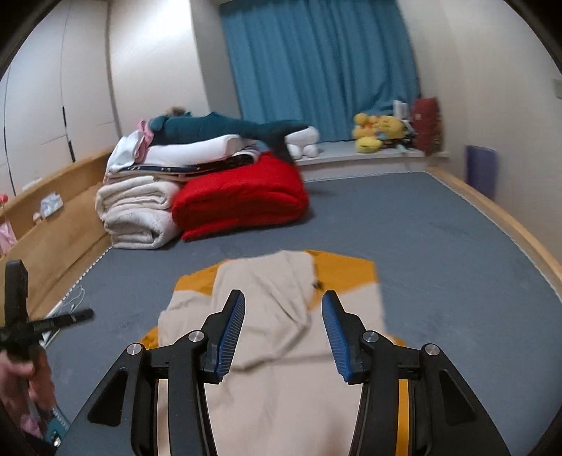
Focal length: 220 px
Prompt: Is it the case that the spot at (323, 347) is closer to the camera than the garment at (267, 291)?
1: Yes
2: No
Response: 1

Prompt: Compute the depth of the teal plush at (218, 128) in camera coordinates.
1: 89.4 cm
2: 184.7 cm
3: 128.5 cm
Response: 1

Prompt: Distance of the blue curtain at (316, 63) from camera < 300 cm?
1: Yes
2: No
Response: 1

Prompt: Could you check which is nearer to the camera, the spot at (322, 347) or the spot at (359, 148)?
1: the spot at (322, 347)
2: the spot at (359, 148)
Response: 1

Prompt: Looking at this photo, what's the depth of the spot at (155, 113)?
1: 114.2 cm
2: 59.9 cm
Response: 1

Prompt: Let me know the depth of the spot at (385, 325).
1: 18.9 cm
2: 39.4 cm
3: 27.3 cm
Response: 2

